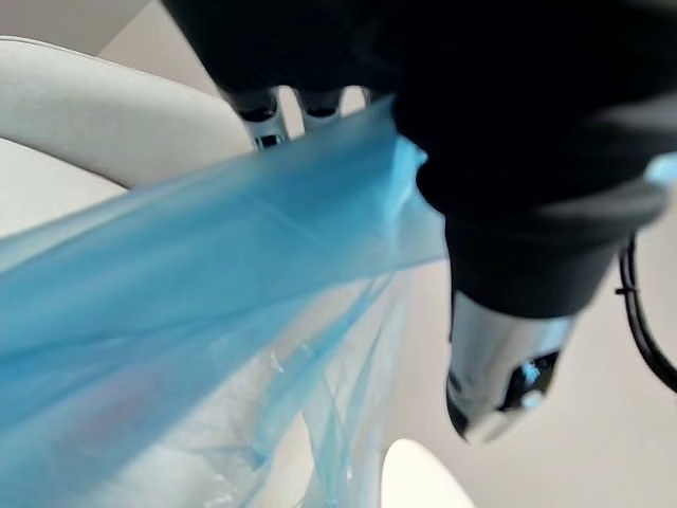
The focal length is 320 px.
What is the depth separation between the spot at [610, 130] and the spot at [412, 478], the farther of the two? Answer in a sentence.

From the camera, the spot at [412, 478] is more distant than the spot at [610, 130] by 16.5 inches.

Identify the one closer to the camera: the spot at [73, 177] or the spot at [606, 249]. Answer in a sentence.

Between the spot at [73, 177] and the spot at [606, 249], the lens is nearest to the spot at [606, 249].

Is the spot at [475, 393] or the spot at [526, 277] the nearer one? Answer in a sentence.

In the comparison between the spot at [475, 393] and the spot at [526, 277], the closer to the camera is the spot at [526, 277].

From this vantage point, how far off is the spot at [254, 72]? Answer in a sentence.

The z-distance from the camera to the spot at [254, 72] is 2.6 inches.

